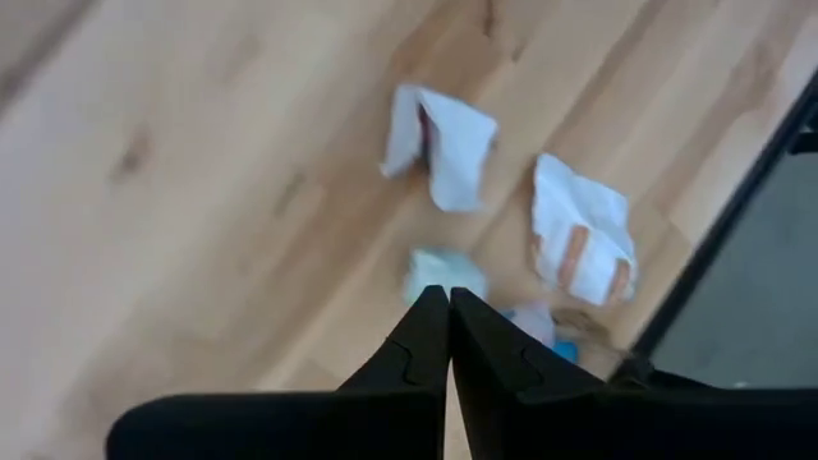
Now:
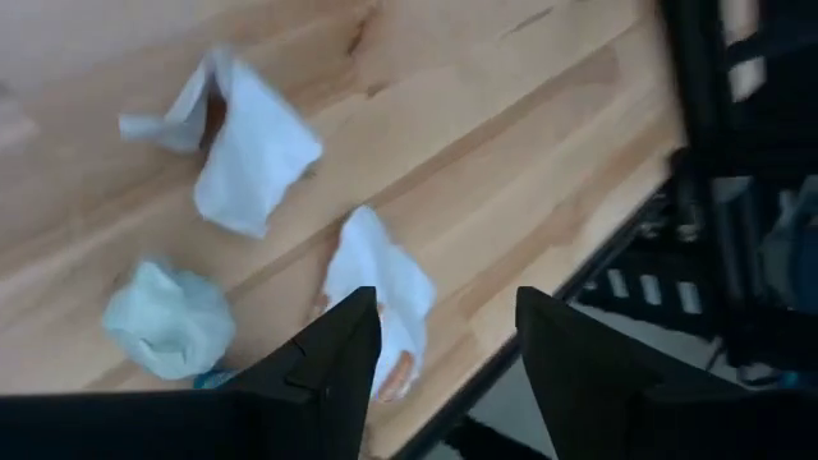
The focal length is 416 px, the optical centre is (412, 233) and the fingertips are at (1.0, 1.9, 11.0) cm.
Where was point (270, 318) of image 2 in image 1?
[504, 264]
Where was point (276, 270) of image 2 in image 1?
[496, 227]
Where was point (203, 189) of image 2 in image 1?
[436, 193]
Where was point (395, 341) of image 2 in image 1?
[607, 253]
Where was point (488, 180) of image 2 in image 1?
[648, 82]
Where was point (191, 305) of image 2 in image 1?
[455, 270]
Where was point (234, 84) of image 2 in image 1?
[431, 108]
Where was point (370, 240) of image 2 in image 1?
[558, 179]
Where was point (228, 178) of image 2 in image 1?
[448, 177]
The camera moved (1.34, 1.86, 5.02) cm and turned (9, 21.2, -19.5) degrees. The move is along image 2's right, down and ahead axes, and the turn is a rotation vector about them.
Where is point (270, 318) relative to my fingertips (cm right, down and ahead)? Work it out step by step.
Match in image 1: (504, 264)
Lens distortion: small
Corrected for the turn = (504, 264) rotated by (-9, -21.2, 19.5) degrees = (324, 333)
Parallax in x = 324 − 270 = 54 px
Pixels from centre = 324 − 412 = -88 px
Depth = (focal length × move right − pixels from centre × move ahead) ÷ parallax = (416 × 1.34 − (-88) × 5.02) ÷ 54 = (557.44 − (-441.76)) ÷ 54 = 999.2 ÷ 54 = 18.5 cm
Right of the camera = (x − centre x) × depth ÷ focal length = (270 − 412) × 18.5 ÷ 416 = -6.3 cm
Down from the camera = (y − centre y) × depth ÷ focal length = (318 − 233) × 18.5 ÷ 416 = 3.8 cm
From the fingertips = (right, down, depth) − fingertips = (-6.3, 3.8, 18.5) − (1.0, 1.9, 11.0) = (-7.3, 1.9, 7.5) cm
Would the fingertips close on that exact spot? no
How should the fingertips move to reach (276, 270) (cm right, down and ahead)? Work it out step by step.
Match in image 1: (496, 227)
Lens distortion: small
Corrected for the turn = (496, 227) rotated by (-9, -21.2, 19.5) degrees = (329, 294)
Parallax in x = 329 − 276 = 53 px
Pixels from centre = 329 − 412 = -83 px
Depth = (focal length × move right − pixels from centre × move ahead) ÷ parallax = (416 × 1.34 − (-83) × 5.02) ÷ 53 = (557.44 − (-416.66)) ÷ 53 = 974.1 ÷ 53 = 18.4 cm
Right of the camera = (x − centre x) × depth ÷ focal length = (276 − 412) × 18.4 ÷ 416 = -6.0 cm
Down from the camera = (y − centre y) × depth ÷ focal length = (270 − 233) × 18.4 ÷ 416 = 1.6 cm
From the fingertips = (right, down, depth) − fingertips = (-6.0, 1.6, 18.4) − (1.0, 1.9, 11.0) = (-7.0, -0.3, 7.4) cm
Would the fingertips close on that exact spot? no
